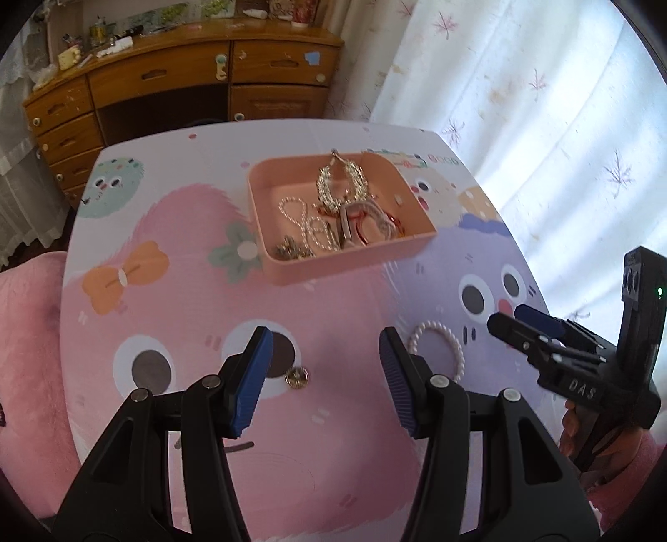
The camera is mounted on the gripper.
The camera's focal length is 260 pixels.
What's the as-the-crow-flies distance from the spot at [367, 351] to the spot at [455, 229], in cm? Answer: 22.9
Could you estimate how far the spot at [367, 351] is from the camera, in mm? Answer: 227
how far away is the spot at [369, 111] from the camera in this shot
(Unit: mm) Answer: 572
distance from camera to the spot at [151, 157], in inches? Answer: 11.1
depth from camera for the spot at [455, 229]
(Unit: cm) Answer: 34.1
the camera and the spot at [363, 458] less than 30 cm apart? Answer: Yep.
